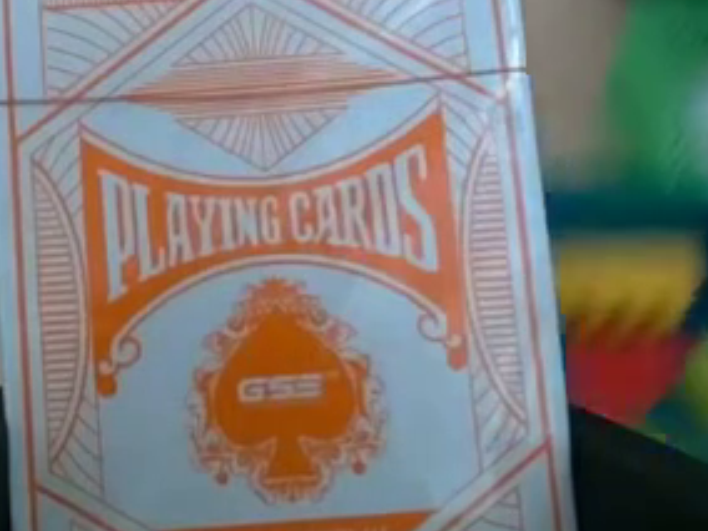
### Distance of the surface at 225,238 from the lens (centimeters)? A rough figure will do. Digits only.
9

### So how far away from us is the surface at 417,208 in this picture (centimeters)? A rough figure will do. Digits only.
9

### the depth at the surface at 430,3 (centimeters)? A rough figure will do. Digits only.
10

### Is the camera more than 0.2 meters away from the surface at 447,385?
no

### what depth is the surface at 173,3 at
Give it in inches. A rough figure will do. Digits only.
4

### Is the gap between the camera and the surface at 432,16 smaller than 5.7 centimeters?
no

